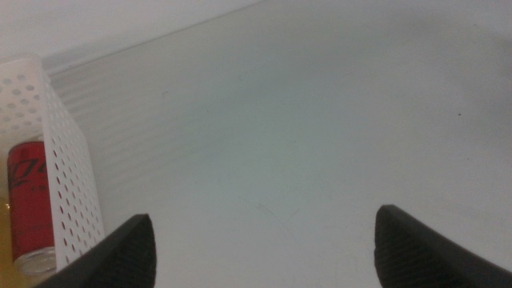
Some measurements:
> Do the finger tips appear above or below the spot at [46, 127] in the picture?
below
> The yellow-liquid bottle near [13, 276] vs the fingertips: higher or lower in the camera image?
lower
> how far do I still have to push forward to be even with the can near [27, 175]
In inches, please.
10.3 in
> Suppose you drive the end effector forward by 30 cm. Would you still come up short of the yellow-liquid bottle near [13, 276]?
no
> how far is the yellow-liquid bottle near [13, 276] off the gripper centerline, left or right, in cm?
23.8 cm to the left
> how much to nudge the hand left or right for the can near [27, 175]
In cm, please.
25.5 cm to the left
